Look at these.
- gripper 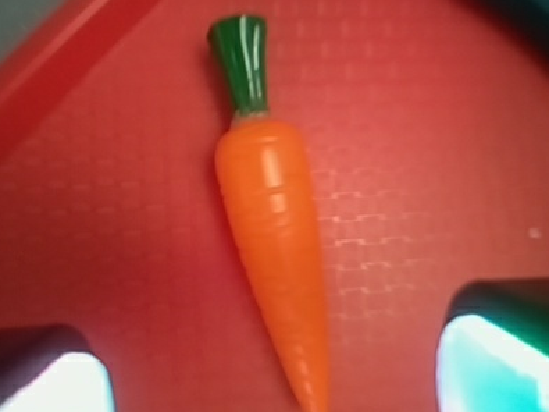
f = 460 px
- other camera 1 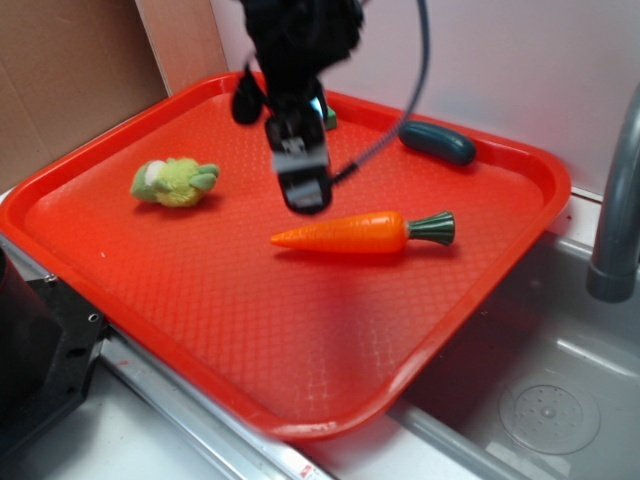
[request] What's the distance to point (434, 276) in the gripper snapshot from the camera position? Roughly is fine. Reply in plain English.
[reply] It's about 16 centimeters away.
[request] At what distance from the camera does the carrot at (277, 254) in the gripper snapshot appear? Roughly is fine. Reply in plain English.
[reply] Roughly 13 centimeters from the viewpoint.
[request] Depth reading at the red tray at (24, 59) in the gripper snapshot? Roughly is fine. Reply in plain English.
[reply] I'd estimate 13 centimeters.
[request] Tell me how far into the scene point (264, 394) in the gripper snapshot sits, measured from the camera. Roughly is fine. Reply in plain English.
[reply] I'd say 15 centimeters.
